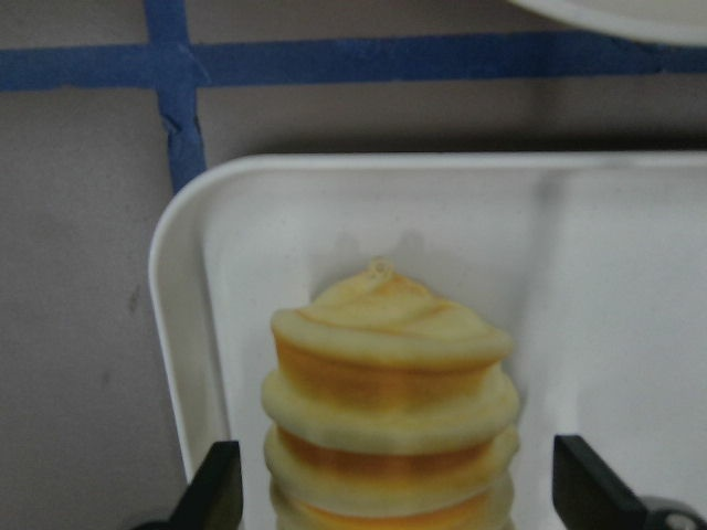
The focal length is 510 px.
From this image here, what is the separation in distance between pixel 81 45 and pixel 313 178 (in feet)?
0.212

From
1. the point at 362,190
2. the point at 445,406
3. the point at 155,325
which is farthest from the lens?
the point at 155,325

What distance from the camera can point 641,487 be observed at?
156 millimetres

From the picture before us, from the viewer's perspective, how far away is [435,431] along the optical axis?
10.8cm

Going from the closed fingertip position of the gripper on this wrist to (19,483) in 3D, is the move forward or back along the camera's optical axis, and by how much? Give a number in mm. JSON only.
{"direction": "forward", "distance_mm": 21}

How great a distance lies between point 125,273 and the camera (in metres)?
0.147

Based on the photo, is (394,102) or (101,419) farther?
(101,419)

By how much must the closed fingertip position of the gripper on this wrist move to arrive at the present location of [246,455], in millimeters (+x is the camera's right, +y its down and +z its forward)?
(-47, 3, 5)

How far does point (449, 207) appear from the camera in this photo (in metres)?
0.129

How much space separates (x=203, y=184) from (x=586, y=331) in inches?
4.21

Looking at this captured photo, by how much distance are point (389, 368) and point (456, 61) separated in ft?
0.235

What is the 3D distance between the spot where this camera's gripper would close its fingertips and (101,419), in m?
0.096

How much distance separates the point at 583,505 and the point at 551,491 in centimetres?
2.2

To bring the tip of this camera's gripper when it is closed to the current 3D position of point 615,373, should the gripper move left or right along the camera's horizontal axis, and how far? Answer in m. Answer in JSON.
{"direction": "right", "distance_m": 0.061}

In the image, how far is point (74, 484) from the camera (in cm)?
18.0

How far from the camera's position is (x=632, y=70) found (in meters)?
0.116

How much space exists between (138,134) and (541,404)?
133 millimetres

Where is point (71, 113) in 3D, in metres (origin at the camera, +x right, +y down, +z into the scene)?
(-0.072, -0.039, 0.130)

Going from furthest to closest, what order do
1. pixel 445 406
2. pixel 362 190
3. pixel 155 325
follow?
pixel 155 325 → pixel 362 190 → pixel 445 406

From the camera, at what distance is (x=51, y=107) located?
0.130m

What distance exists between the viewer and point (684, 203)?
0.124 metres

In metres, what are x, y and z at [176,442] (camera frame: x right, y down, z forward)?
(-0.059, 0.058, 0.169)

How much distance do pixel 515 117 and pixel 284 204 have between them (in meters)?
0.061

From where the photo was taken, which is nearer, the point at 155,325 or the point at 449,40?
the point at 449,40

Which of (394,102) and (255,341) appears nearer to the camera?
(394,102)

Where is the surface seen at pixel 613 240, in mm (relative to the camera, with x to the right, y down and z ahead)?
(65, -7, 129)

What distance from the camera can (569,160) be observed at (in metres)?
0.115
